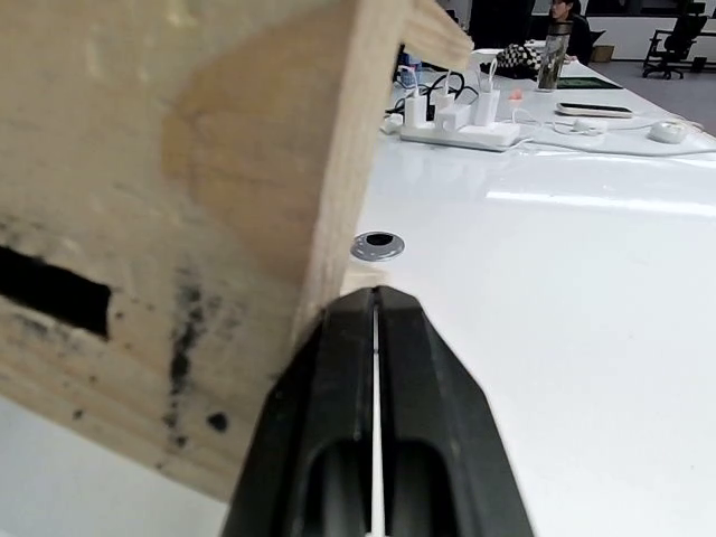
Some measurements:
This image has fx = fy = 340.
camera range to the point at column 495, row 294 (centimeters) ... 29.6
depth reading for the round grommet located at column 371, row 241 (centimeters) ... 37.4
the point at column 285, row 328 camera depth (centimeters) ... 7.9
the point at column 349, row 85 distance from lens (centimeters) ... 6.9
